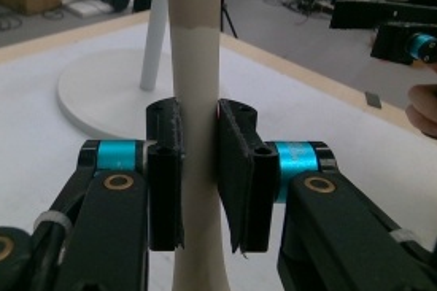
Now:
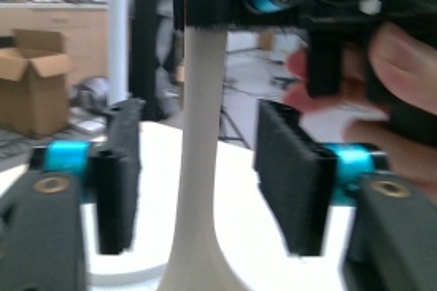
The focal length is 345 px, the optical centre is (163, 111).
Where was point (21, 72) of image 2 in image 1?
out of view
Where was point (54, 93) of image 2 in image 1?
out of view
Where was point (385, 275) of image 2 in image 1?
on the gripper
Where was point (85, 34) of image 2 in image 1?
out of view
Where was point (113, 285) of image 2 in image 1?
hidden
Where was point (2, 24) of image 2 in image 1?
out of view
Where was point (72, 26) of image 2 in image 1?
out of view
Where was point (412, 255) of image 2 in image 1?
on the gripper
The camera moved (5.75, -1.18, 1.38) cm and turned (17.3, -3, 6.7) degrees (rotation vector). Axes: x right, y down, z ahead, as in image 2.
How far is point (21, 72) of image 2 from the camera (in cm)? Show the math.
In image 1: out of view, so can't triangulate
Depth ≈ 201.7 cm
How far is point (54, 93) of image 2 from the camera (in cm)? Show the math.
In image 1: out of view, so can't triangulate
Depth ≈ 219.1 cm
